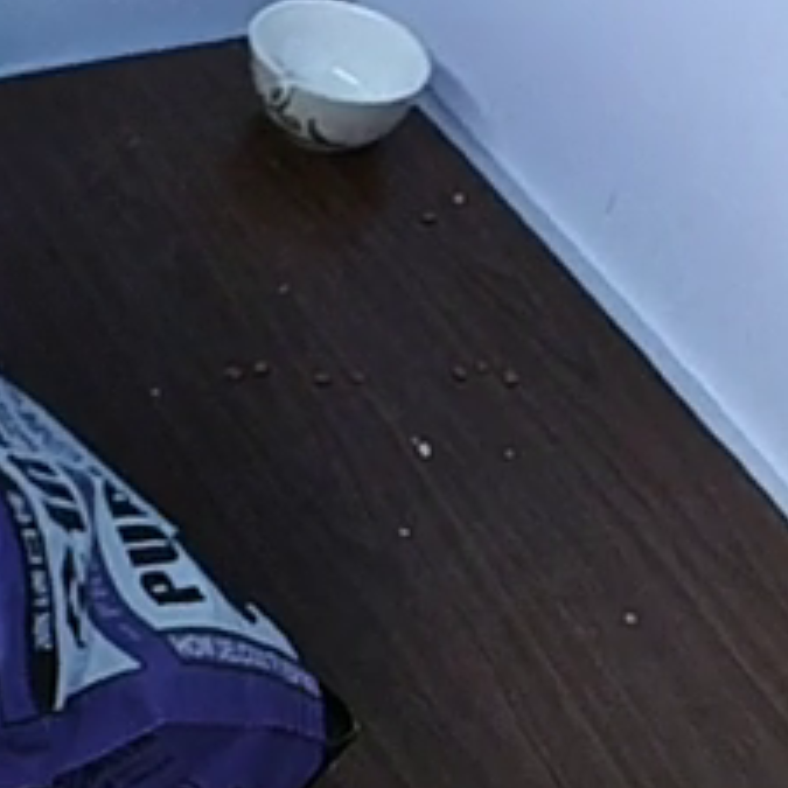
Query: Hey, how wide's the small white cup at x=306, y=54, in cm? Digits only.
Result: 11.3
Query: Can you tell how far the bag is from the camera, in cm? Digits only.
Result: 27.6
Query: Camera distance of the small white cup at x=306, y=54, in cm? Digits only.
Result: 78.6
